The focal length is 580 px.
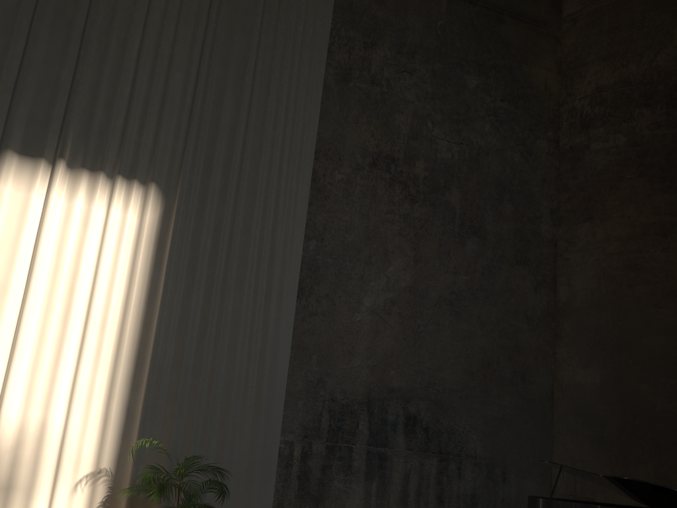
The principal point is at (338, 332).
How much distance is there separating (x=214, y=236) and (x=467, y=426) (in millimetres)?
4145

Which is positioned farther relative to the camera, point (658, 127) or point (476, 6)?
point (476, 6)

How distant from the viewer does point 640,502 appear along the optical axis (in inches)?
216

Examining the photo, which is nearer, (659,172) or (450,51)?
(659,172)

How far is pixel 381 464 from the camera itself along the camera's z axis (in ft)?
24.3

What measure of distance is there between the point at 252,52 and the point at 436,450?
5.81m

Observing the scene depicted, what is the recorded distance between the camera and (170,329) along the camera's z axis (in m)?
6.77

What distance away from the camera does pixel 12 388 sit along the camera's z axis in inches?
241

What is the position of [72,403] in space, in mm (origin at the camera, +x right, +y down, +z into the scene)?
(-2879, 770, 6286)

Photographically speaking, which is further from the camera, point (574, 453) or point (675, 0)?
point (675, 0)

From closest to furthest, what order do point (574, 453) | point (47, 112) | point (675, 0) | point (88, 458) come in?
point (88, 458), point (47, 112), point (574, 453), point (675, 0)

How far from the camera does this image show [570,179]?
897 centimetres

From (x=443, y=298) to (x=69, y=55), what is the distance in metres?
5.62

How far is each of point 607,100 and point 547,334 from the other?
3740mm

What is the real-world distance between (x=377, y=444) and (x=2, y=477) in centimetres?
423

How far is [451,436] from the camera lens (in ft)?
25.5

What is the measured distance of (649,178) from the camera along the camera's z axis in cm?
835

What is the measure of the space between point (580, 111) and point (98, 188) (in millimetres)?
7226

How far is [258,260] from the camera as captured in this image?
285 inches

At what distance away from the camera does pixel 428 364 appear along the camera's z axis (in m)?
7.86

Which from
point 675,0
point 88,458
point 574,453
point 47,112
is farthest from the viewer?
point 675,0

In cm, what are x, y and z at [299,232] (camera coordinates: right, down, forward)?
(-51, -129, 749)

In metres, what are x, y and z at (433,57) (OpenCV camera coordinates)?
(1.44, -4.18, 8.81)
